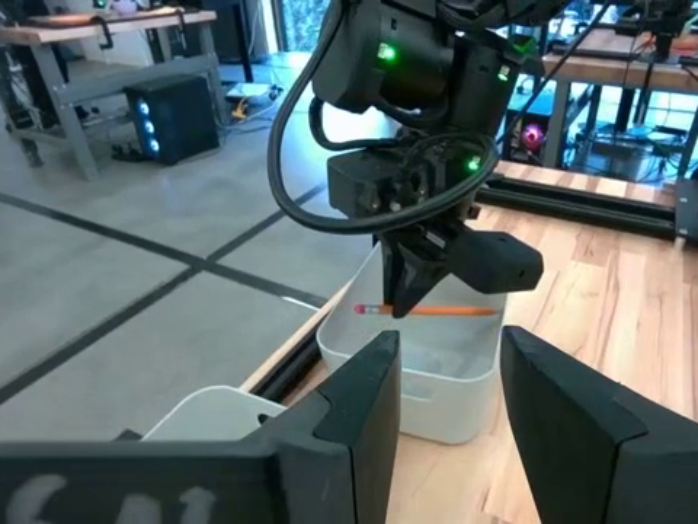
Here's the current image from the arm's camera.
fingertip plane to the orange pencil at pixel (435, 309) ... 0.259 m.
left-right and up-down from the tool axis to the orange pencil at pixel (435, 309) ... Right 0.015 m; down 0.111 m.
